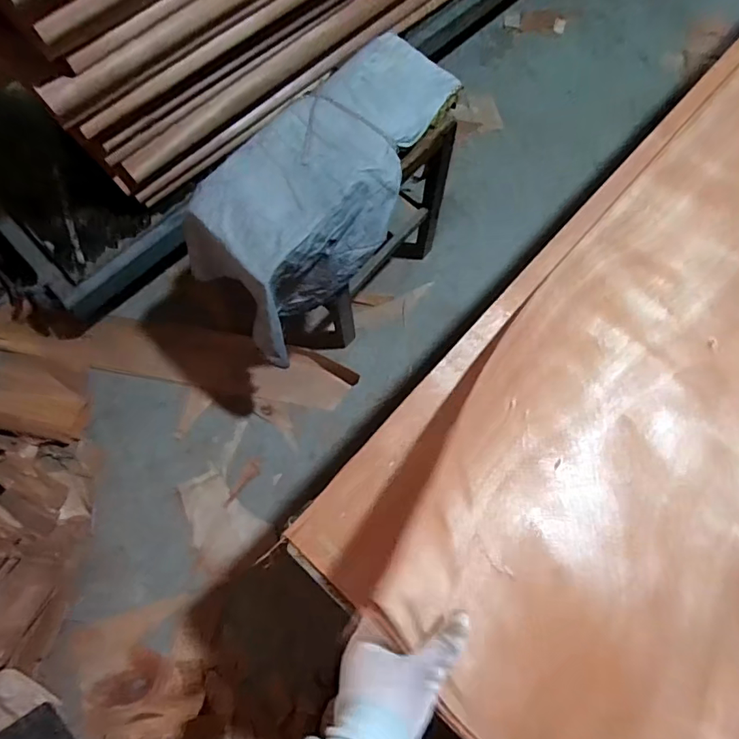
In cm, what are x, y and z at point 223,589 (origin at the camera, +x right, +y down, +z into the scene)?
(-29.3, 44.1, 100.8)

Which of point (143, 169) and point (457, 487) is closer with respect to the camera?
point (457, 487)

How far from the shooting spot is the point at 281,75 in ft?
3.48

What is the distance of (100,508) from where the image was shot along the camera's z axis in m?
1.05

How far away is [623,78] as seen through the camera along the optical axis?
4.564ft

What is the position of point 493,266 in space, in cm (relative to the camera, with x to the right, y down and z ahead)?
(29.5, -24.7, 119.6)

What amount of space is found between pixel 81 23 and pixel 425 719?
91.4 centimetres

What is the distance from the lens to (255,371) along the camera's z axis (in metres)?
1.15

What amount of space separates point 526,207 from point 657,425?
2.632 feet

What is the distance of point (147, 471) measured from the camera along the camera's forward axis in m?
1.08

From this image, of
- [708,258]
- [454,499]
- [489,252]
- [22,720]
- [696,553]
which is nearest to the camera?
[454,499]

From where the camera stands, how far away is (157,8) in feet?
2.50

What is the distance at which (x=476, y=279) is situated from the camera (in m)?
1.22

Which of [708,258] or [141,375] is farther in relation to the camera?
[141,375]

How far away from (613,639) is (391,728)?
0.850ft

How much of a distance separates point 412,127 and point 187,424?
754 millimetres

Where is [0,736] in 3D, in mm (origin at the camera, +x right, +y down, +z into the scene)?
(-628, 624, 853)

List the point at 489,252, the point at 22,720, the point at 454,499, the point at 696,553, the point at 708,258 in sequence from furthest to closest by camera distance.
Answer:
the point at 489,252
the point at 22,720
the point at 708,258
the point at 696,553
the point at 454,499

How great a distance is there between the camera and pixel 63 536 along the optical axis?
99.5cm

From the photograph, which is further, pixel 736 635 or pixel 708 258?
pixel 708 258

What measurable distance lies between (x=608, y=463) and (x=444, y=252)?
80.3cm

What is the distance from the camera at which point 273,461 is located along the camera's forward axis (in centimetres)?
105.7

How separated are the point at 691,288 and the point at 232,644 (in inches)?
39.11
